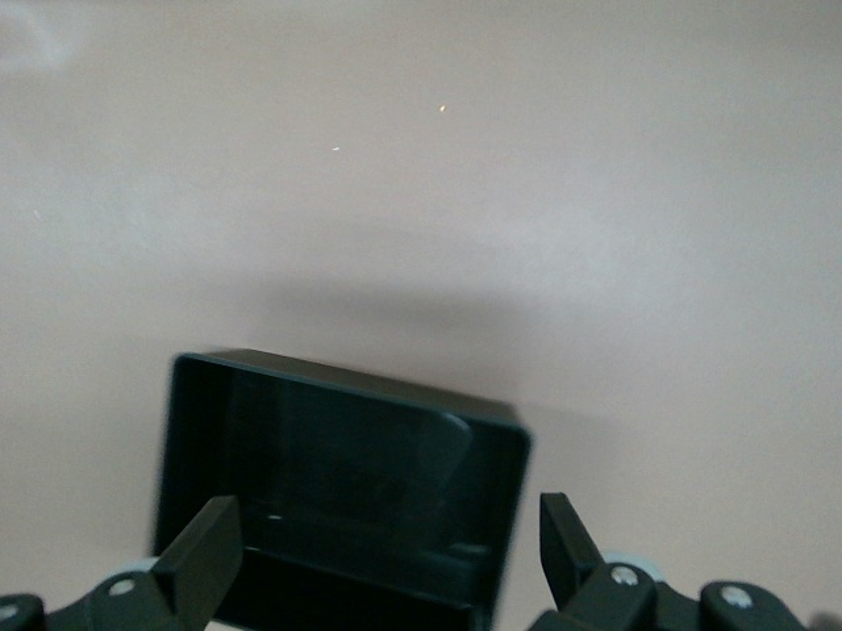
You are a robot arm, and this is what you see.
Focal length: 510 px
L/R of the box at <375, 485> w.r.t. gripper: left
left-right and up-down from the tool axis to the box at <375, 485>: left by 3.6cm; down by 15.1cm
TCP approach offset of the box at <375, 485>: 33.8cm
